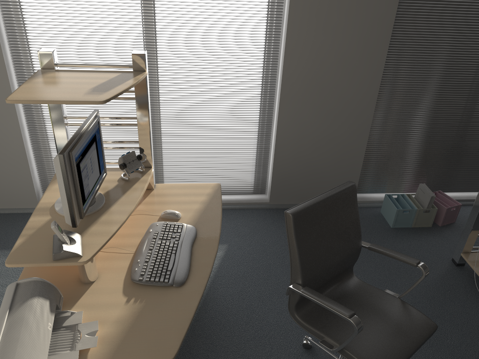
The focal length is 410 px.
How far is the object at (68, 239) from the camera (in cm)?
179.4
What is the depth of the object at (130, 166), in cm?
237.9
